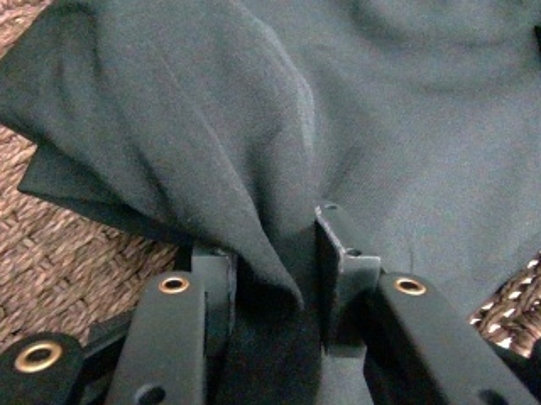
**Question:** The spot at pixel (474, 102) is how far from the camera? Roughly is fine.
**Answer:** Somewhere near 17 cm.

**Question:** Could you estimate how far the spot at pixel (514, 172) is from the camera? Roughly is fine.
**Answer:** About 17 cm.

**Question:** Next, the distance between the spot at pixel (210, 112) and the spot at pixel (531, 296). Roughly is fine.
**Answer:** Around 19 cm, point to point.

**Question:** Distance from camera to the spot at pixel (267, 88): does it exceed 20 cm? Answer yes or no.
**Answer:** No

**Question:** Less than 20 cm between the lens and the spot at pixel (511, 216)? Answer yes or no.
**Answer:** Yes

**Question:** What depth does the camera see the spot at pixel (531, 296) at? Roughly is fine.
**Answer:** It's roughly 19 cm from the lens.

